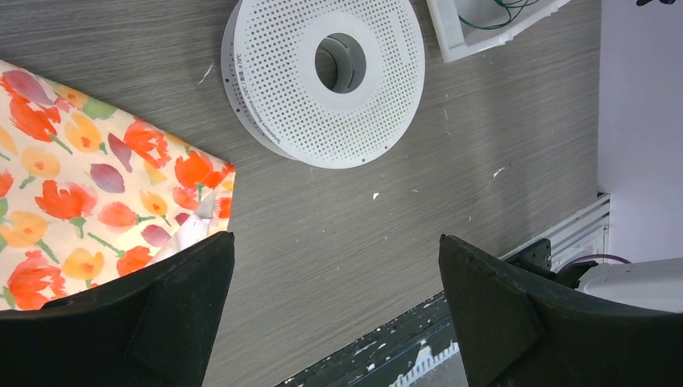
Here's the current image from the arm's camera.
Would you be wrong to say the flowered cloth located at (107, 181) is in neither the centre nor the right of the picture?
no
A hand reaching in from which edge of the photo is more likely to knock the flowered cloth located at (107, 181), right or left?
left
